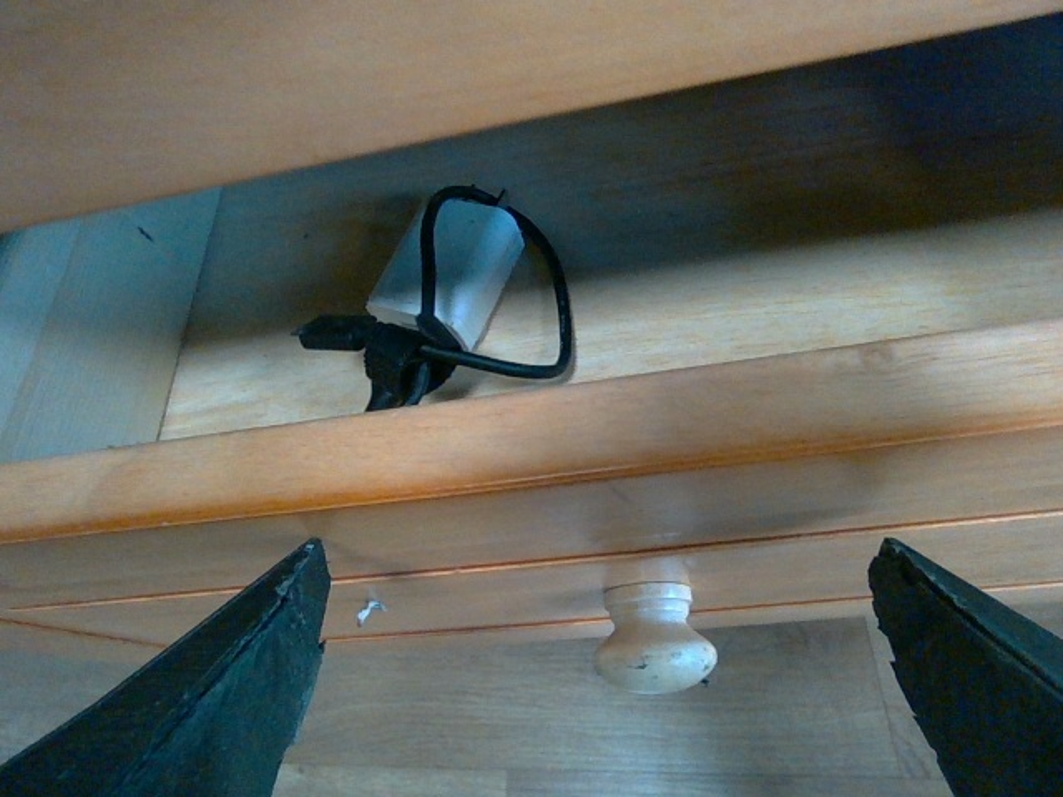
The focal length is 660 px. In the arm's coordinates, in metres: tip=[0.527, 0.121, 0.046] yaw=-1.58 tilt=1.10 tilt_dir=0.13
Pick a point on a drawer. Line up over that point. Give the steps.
Drawer: at (499, 447)
Going straight down, the gripper lands at: (585, 554)
Offset right in the image ≈ -0.007 m
Offset up in the image ≈ 0.008 m
Image right, in the arm's axes = (cos(yaw), sin(yaw)) = (cos(-1.58), sin(-1.58)) = (-0.009, -1.000)
Image up, in the arm's axes = (-sin(yaw), cos(yaw)) = (1.000, -0.009)
Move = offset right × image right + offset up × image up = -0.007 × (-0.009, -1.000) + 0.008 × (1.000, -0.009) = (0.008, 0.007) m
Goal = tip + move = (0.527, 0.121) + (0.008, 0.007) = (0.535, 0.128) m
Length of the move = √(0.008² + 0.007²) = 0.011 m
Lined up before moving (within 0.02 m)? 0.011 < 0.02, so yes
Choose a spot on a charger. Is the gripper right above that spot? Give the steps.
Charger: at (447, 283)
Going straight down, the gripper lands at: (585, 554)
Offset right in the image ≈ -0.050 m
Offset up in the image ≈ 0.111 m
Image right, in the arm's axes = (cos(yaw), sin(yaw)) = (cos(-1.58), sin(-1.58)) = (-0.009, -1.000)
Image up, in the arm's axes = (-sin(yaw), cos(yaw)) = (1.000, -0.009)
Move = offset right × image right + offset up × image up = -0.050 × (-0.009, -1.000) + 0.111 × (1.000, -0.009) = (0.111, 0.049) m
Goal = tip + move = (0.527, 0.121) + (0.111, 0.049) = (0.638, 0.170) m
Length of the move = √(0.111² + 0.049²) = 0.121 m
Lined up (within 0.02 m)? 0.121 ≥ 0.02, so no
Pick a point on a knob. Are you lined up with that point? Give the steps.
Knob: at (653, 636)
Going straight down, the gripper lands at: (585, 554)
Offset right in the image ≈ 0.006 m
Offset up in the image ≈ -0.005 m
Image right, in the arm's axes = (cos(yaw), sin(yaw)) = (cos(-1.58), sin(-1.58)) = (-0.009, -1.000)
Image up, in the arm's axes = (-sin(yaw), cos(yaw)) = (1.000, -0.009)
Move = offset right × image right + offset up × image up = 0.006 × (-0.009, -1.000) + (-0.005) × (1.000, -0.009) = (-0.005, -0.006) m
Goal = tip + move = (0.527, 0.121) + (-0.005, -0.006) = (0.522, 0.115) m
Length of the move = √((-0.005)² + (-0.006)²) = 0.008 m
Lined up (within 0.02 m)? 0.008 < 0.02, so yes
